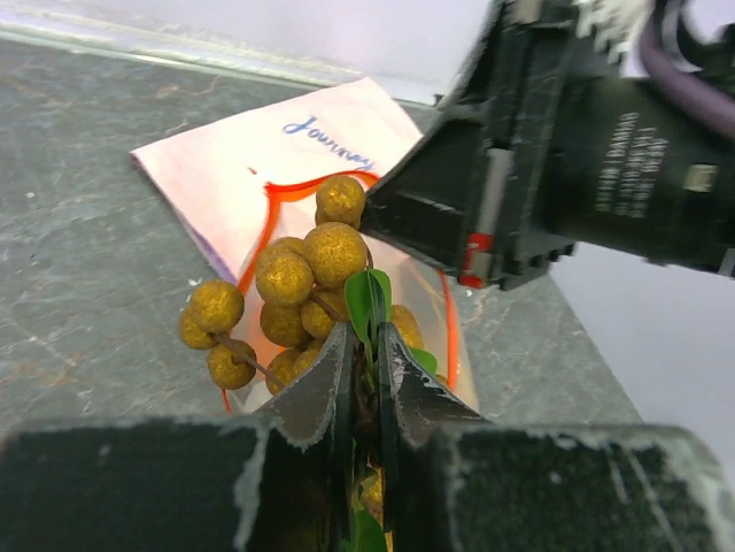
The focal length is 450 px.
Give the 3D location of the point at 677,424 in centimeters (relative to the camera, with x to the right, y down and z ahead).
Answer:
(39.4, 19.5, 57.7)

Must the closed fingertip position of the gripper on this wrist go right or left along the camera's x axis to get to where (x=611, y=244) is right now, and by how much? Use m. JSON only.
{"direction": "right", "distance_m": 0.081}

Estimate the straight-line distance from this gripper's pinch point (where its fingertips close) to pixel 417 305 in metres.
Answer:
0.365

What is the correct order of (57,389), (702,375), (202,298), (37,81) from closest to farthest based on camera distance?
1. (202,298)
2. (57,389)
3. (37,81)
4. (702,375)

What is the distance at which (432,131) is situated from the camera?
0.181m

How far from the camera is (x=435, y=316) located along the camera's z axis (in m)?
0.518

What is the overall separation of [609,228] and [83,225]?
42.2 cm

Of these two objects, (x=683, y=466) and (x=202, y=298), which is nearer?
(x=683, y=466)

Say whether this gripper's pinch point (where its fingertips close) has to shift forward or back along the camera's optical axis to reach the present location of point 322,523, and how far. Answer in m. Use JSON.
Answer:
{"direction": "back", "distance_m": 0.086}

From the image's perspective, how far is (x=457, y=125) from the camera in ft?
0.568

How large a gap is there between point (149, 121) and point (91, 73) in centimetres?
8.9

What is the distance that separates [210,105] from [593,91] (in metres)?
0.529

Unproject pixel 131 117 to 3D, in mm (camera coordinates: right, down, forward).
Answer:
(-271, -175, 494)

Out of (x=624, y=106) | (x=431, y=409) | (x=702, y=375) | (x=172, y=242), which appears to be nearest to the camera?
(x=431, y=409)

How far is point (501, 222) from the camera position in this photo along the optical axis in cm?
15.0

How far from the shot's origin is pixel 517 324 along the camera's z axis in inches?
22.95

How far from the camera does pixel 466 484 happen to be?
1.33 inches

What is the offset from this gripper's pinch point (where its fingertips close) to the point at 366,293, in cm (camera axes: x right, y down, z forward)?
(0.0, -1.3, 0.5)

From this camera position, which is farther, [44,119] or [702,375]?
[702,375]

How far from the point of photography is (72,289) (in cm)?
36.2

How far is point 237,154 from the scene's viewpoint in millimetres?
499

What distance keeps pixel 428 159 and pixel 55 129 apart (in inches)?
17.17

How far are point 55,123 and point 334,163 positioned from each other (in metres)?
0.295

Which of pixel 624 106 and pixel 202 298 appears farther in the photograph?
pixel 202 298

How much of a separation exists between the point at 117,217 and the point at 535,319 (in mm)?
510

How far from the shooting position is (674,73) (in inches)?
5.00

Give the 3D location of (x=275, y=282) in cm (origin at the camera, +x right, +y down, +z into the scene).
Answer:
(-3.7, 0.3, 16.5)
